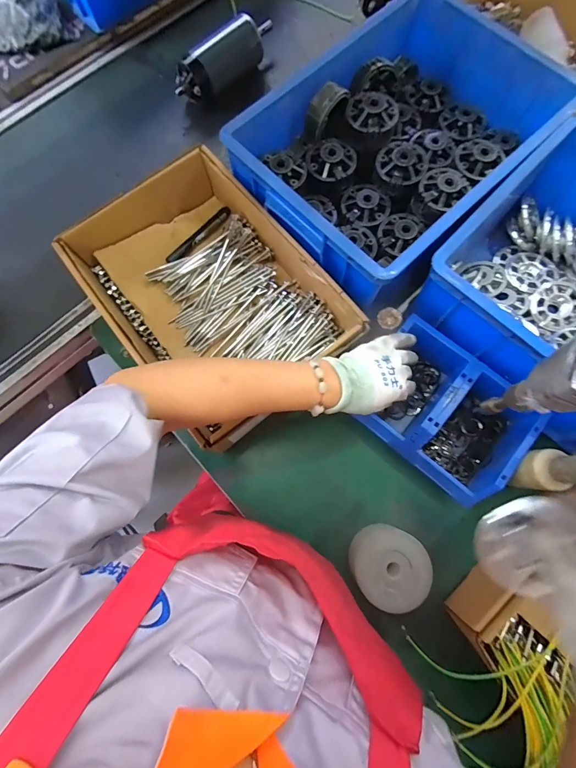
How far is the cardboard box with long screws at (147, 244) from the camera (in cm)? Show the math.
Opposite edges: (87, 217), (257, 425)
True span ≈ 38.6 cm
Span in the image = sqrt((257 - 87)^2 + (425 - 217)^2) = 269 px
Focal length ≈ 350 px
Depth = focal length * true span / span in the image = 350 * 38.6 / 269 = 50.2 cm
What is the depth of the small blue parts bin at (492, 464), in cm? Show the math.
Opposite edges: (507, 383), (439, 486)
True span ≈ 16.5 cm
Span in the image = sqrt((507 - 439)^2 + (486 - 383)^2) = 123 px
Depth = focal length * true span / span in the image = 350 * 16.5 / 123 = 47.0 cm
